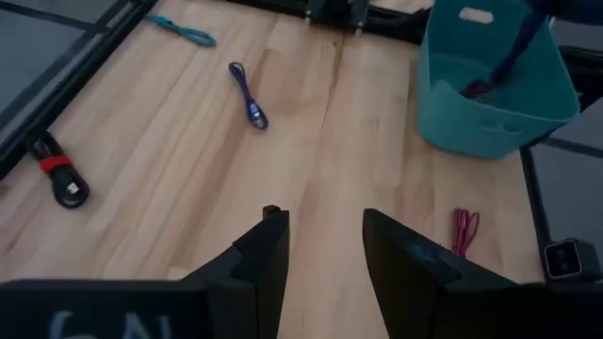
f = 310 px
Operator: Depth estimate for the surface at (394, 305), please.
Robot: Roughly 3.2 inches from the viewpoint.
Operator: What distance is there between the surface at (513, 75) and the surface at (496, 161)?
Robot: I'd say 6.5 inches.
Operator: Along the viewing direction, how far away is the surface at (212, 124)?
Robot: Around 18.7 inches.
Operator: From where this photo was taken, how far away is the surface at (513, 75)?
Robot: It's roughly 21.0 inches from the lens.
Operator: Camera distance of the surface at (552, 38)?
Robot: Roughly 18.6 inches from the viewpoint.
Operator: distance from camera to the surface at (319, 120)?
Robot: Looks like 19.9 inches.
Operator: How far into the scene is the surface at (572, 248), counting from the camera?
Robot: It's roughly 15.0 inches from the lens.
